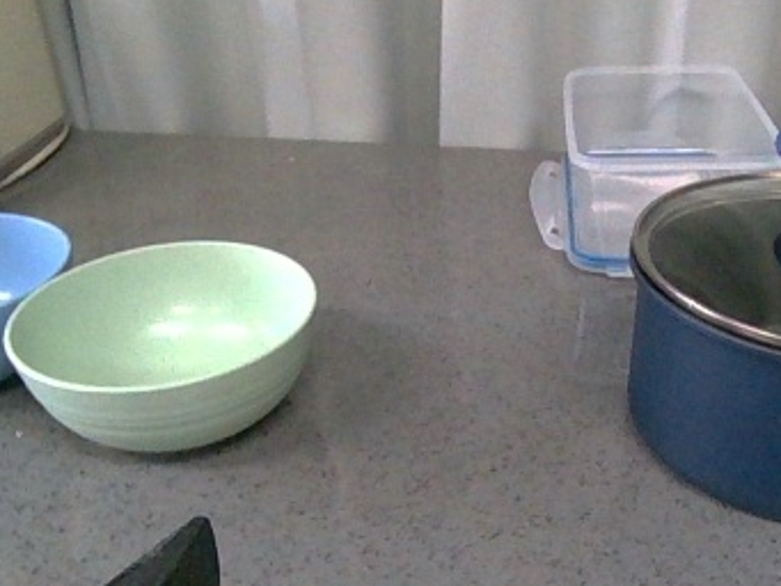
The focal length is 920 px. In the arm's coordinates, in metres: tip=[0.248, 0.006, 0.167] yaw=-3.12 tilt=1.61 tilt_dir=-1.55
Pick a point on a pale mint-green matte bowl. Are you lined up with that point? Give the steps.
Pale mint-green matte bowl: at (159, 349)
Going straight down, the gripper lands: below the image
Gap right in the image ≈ -0.188 m
Gap up in the image ≈ 0.331 m
Image right, in the arm's axes = (cos(yaw), sin(yaw)) = (cos(-3.12), sin(-3.12)) = (-1.000, -0.022)
Image up, in the arm's axes = (-sin(yaw), cos(yaw)) = (0.022, -1.000)
Move = gap right * image right + gap up * image up = -0.188 * (-1.000, -0.022) + 0.331 * (0.022, -1.000) = (0.195, -0.327) m
Goal = tip + move = (0.248, 0.006) + (0.195, -0.327) = (0.443, -0.321) m
Distance to move = sqrt(0.195^2 + (-0.327)^2) = 0.381 m
Lined up (within 0.02 m)? 0.381 >= 0.02, so no
